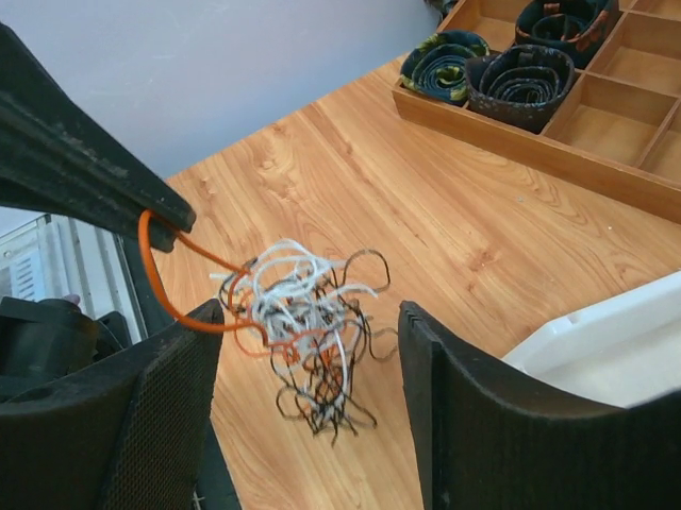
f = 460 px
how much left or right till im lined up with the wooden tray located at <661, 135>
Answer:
Roughly 30.2 cm to the right for the wooden tray located at <661, 135>.
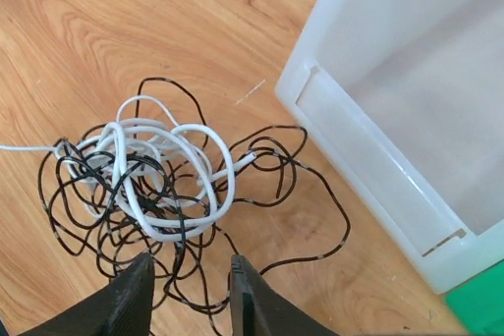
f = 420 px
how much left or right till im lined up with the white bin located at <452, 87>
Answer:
Roughly 12.7 cm to the right for the white bin located at <452, 87>.
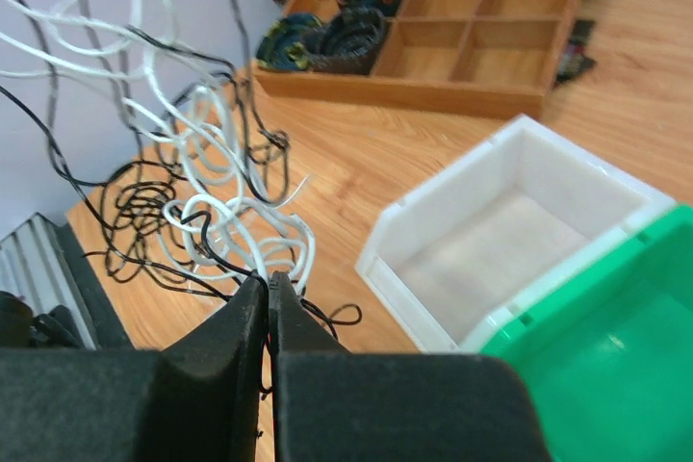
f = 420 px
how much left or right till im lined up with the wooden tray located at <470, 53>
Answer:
Roughly 21.0 cm to the right for the wooden tray located at <470, 53>.
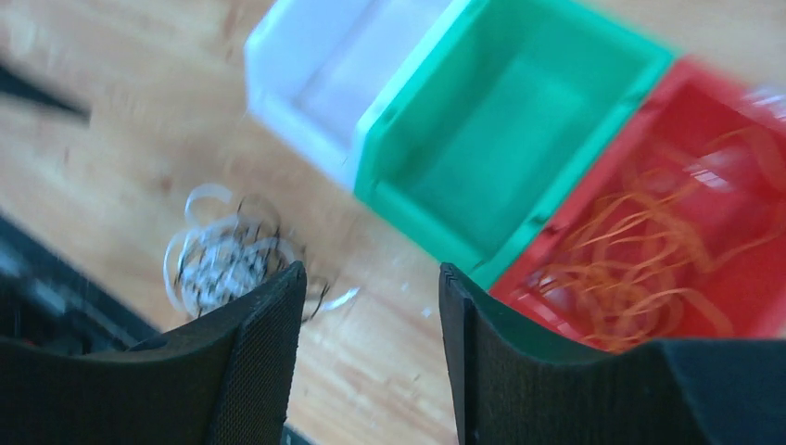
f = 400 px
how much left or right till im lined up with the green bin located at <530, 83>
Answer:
Roughly 11.8 cm to the right for the green bin located at <530, 83>.
